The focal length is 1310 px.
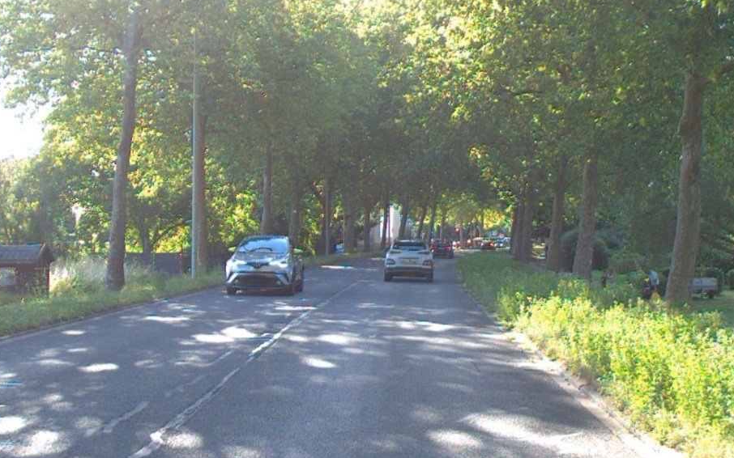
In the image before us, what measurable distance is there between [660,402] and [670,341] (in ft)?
4.46

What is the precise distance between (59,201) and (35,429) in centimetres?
7119

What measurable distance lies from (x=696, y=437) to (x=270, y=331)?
12.2 metres

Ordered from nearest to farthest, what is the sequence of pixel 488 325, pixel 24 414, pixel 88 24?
pixel 24 414
pixel 488 325
pixel 88 24

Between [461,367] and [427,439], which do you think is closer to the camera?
[427,439]

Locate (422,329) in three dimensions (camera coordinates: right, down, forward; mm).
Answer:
(939, 1623, 22130)

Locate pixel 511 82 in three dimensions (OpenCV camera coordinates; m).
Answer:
(5.56, -5.36, 50.19)

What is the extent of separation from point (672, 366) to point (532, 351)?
6.63 metres

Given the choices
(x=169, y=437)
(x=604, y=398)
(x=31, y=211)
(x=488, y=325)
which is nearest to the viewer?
(x=169, y=437)

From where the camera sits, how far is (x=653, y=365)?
12.0m

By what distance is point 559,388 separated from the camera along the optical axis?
14019mm

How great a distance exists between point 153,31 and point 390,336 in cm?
1360

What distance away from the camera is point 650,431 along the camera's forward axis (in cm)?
1029

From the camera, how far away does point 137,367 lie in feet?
49.8

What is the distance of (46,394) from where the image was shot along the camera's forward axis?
12.5 meters

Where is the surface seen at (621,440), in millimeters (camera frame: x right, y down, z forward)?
(2022, 1603, 10306)

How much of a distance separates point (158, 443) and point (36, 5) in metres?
24.6

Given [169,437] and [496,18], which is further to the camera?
[496,18]

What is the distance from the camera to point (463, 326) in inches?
921

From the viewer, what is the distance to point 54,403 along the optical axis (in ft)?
38.7

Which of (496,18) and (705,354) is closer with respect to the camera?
(705,354)

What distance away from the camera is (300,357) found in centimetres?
1686

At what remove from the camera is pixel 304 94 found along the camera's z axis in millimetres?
45442
